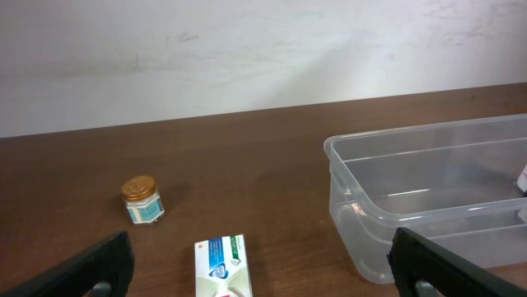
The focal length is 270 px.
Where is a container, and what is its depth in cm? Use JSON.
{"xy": [425, 177], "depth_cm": 34.8}
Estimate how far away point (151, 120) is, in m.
0.617
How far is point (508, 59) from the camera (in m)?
0.679
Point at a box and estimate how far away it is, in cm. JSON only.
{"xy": [220, 254], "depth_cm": 25.9}
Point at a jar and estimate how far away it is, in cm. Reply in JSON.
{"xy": [140, 194], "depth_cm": 31.7}
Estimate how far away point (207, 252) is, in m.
0.263
